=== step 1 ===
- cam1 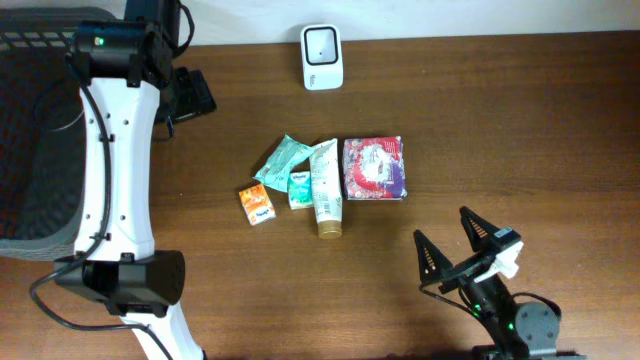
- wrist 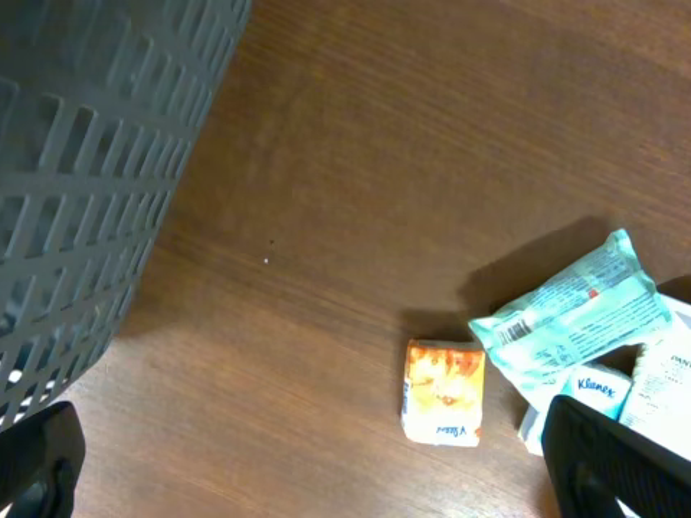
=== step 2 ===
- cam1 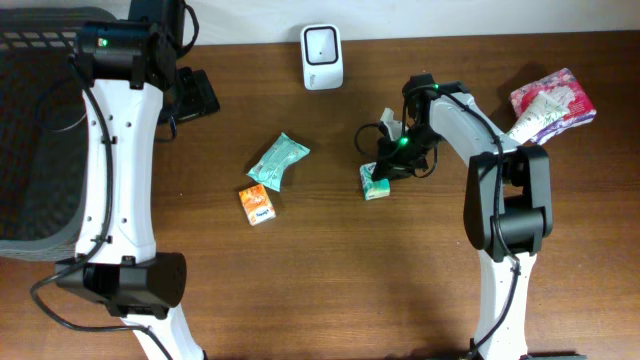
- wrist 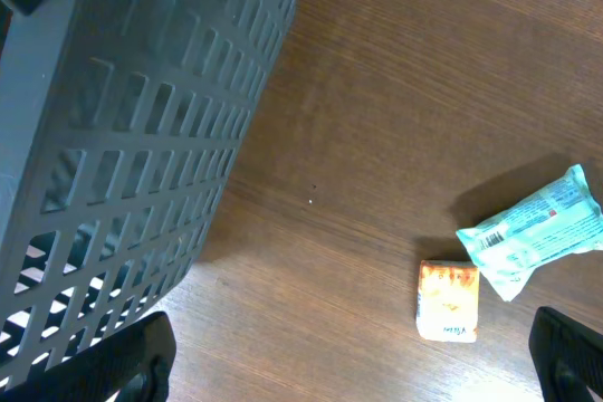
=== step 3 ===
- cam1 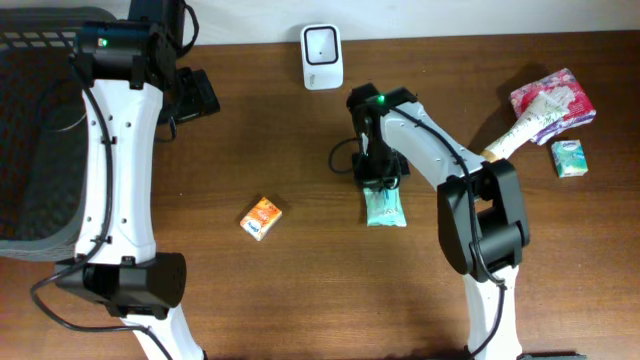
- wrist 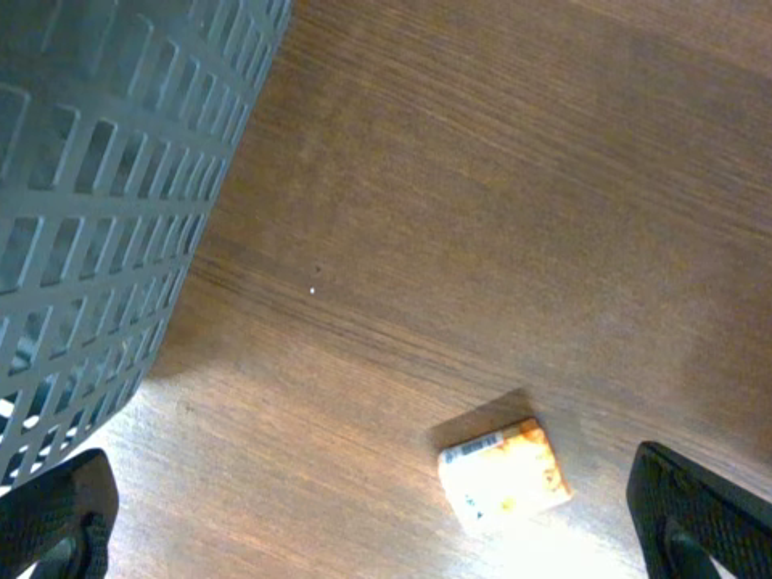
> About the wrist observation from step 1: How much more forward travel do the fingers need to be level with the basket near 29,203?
9.7 centimeters
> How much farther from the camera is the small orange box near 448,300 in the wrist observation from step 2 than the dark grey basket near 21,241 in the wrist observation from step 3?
18.1 centimeters
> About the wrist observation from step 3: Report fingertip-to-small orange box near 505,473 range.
28.3 centimeters
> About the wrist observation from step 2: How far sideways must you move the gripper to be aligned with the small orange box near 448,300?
8.9 centimeters to the right
